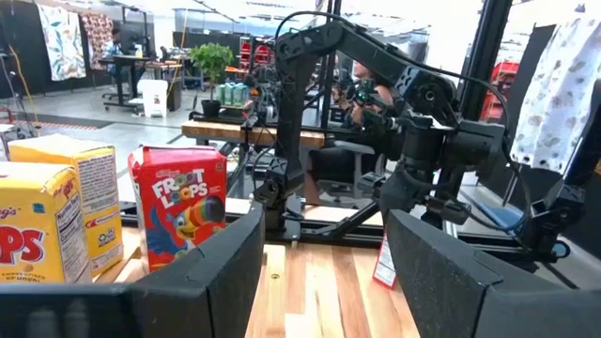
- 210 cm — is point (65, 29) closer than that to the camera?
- No.
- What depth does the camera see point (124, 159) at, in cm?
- About 318.2 cm.
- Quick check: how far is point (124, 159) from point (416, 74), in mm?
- About 3419 mm.
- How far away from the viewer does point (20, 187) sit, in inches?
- About 7.6 in.
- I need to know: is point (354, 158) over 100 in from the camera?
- No.
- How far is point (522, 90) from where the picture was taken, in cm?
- About 321.9 cm.
